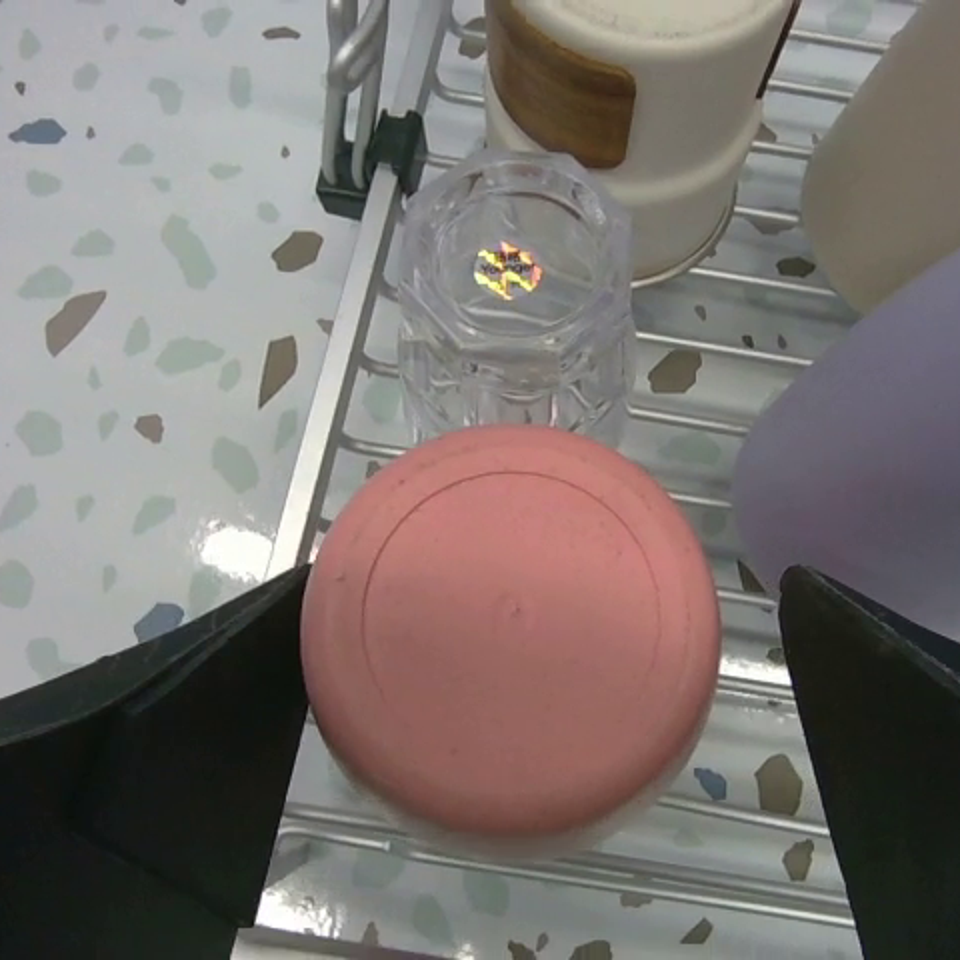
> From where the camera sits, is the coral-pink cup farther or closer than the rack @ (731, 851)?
closer
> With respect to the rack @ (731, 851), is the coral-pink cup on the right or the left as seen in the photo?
left
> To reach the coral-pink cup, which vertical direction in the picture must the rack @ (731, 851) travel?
up
